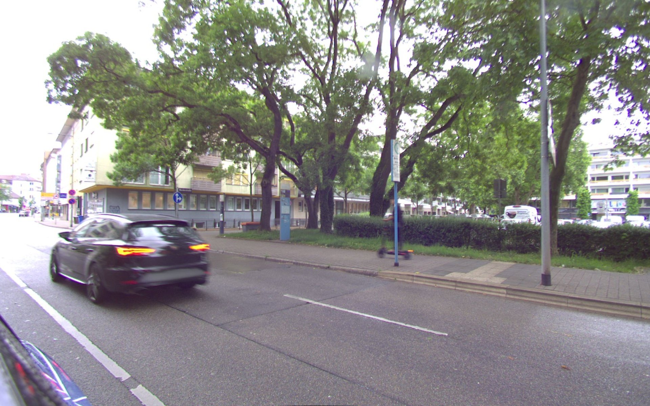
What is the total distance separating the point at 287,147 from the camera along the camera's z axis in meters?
23.1

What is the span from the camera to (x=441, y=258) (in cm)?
1044

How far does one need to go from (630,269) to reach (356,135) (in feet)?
50.5

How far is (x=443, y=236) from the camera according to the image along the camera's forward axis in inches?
546

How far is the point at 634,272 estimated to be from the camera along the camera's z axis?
26.5ft

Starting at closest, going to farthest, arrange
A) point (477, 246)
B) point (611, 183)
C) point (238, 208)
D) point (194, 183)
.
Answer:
point (477, 246)
point (194, 183)
point (238, 208)
point (611, 183)

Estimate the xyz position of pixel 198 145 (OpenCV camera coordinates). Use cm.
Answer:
(-857, -384, 2389)

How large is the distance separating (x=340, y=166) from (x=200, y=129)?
1174cm

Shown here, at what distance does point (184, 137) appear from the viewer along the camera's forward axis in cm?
2459

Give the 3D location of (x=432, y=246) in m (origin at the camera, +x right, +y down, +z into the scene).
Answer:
(4.34, 1.68, 12.99)

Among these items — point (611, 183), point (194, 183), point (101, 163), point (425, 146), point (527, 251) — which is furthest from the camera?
point (611, 183)

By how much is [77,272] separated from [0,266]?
17.1 ft

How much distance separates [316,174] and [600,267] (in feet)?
35.9

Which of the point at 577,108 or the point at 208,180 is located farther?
the point at 208,180

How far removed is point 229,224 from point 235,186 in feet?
15.5

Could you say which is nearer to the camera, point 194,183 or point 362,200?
point 194,183

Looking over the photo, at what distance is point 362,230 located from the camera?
16470 millimetres

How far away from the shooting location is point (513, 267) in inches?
351

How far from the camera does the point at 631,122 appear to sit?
1236 cm

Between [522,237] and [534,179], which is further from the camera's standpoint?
[534,179]

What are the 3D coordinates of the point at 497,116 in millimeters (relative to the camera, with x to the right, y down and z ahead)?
(5051, -2363, 9619)

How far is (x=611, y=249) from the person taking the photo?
34.9 ft

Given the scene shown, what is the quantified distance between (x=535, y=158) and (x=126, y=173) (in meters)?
59.2
